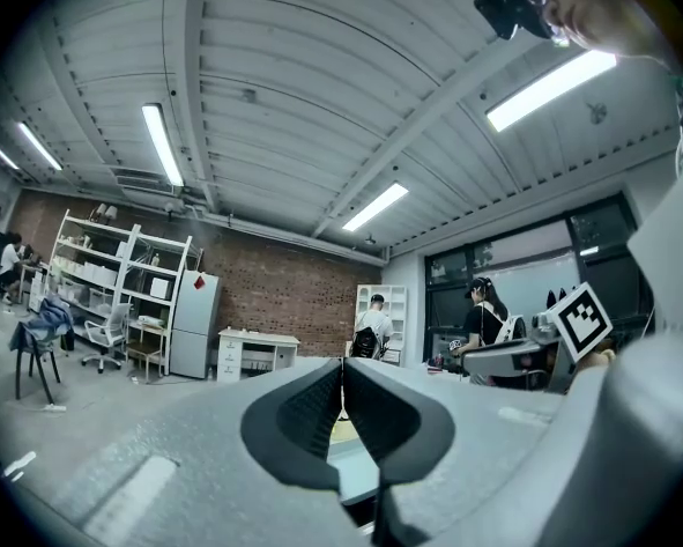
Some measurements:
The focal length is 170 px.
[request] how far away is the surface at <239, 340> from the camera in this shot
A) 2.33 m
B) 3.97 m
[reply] A
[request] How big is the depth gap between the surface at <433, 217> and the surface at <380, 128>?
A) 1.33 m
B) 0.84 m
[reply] A
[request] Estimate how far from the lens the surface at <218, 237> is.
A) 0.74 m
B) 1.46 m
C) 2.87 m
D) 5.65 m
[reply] C
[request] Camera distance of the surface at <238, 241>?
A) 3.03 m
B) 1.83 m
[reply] A
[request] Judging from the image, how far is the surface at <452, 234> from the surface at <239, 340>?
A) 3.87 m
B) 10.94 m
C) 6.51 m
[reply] A
